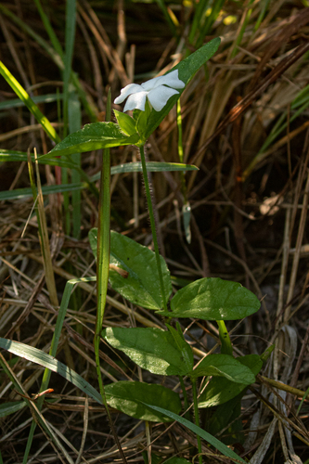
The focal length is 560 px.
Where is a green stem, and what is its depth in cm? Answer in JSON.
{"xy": [152, 225], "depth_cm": 30.2}
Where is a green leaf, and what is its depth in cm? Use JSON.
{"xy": [213, 301], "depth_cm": 30.9}
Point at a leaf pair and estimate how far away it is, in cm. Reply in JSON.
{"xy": [186, 298], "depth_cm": 32.1}
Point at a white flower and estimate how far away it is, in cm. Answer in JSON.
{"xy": [150, 92], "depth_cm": 27.3}
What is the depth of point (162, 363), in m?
0.31
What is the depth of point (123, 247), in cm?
34.7
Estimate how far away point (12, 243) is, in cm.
43.1
